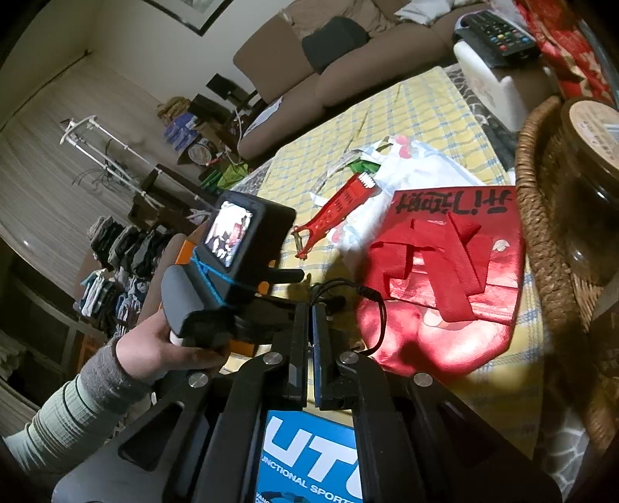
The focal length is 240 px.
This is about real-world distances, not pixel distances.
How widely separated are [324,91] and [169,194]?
1.415 m

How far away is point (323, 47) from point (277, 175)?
3.315 feet

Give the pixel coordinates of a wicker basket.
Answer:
(542, 248)

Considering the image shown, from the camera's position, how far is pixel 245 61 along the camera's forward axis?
1287 millimetres

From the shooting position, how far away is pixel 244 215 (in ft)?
0.496

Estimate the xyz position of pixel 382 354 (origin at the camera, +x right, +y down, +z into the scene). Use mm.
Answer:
(64, 89, 184)

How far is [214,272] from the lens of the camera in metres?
0.157

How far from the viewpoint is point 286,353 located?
0.082m

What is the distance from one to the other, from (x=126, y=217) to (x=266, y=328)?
75.91 inches

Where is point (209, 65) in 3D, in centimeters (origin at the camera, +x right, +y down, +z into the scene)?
(-82.3, -154.5, 142.3)

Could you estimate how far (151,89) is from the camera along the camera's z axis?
1572 millimetres

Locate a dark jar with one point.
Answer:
[592, 186]

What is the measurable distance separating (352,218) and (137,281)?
1311 mm

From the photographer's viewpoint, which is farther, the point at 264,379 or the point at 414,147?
the point at 414,147

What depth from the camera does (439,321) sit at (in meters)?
0.158

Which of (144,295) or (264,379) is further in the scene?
(144,295)

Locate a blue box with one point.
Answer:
(310, 457)

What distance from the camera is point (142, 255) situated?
1122 millimetres

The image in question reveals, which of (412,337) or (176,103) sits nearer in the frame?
(412,337)

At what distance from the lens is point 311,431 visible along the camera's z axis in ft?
0.489
